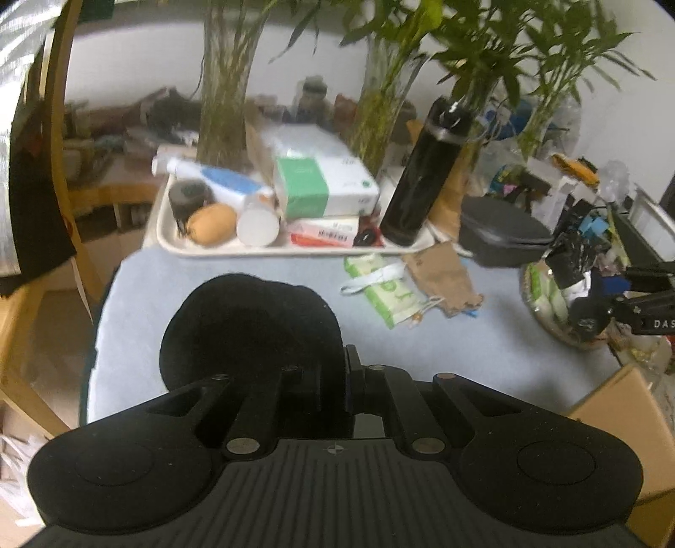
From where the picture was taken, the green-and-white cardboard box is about 39.1 centimeters away.
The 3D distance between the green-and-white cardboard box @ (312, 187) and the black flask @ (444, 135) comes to 18.9 centimeters.
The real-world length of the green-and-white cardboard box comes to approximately 14.2 centimeters.
